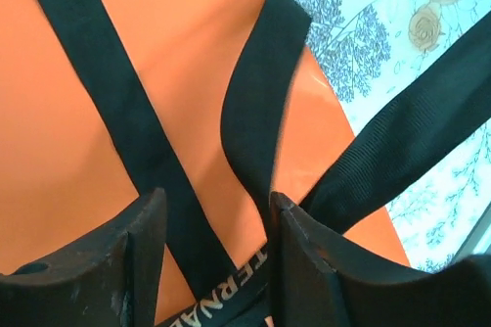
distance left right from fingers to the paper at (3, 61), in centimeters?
9.0 to the left

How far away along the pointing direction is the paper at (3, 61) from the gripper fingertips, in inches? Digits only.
1.9

